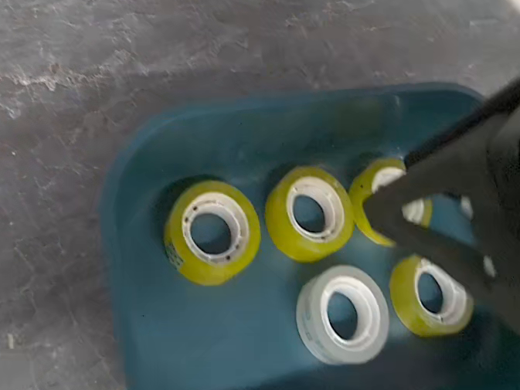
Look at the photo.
Q1. How wide is the tape roll at (207, 198) from the gripper's point of view? In millimetres, please.
A1. 48 millimetres

Q2. How wide is the white roll at (336, 350) from the gripper's point of view? In millimetres, please.
A2. 51 millimetres

Q3. Give the 3D distance separating the white roll at (336, 350) and the tape roll at (207, 198). In millimetres, please.
A3. 98 millimetres

